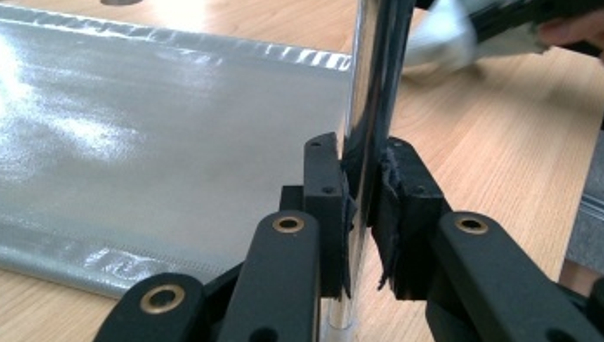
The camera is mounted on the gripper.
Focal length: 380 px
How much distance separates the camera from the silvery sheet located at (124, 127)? 26.5 centimeters.
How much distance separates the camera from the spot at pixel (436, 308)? 7.8 centimeters.
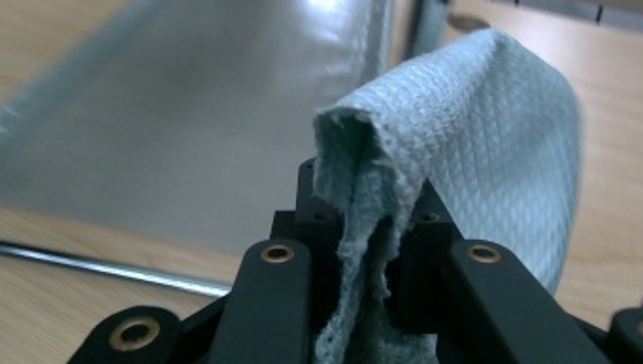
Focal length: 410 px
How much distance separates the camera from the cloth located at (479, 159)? 12.2 centimeters.
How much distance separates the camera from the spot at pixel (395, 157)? 8.0 centimeters.
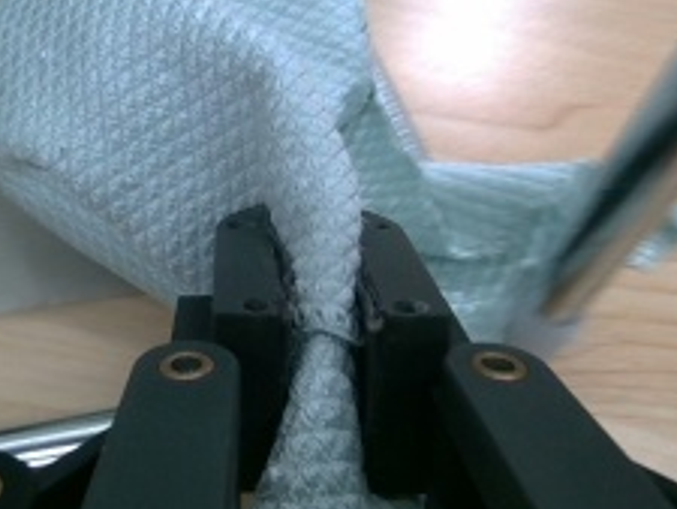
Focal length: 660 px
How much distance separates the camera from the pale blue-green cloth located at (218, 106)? 9.1 centimeters.
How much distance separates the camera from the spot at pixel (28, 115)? 9.0 centimeters.
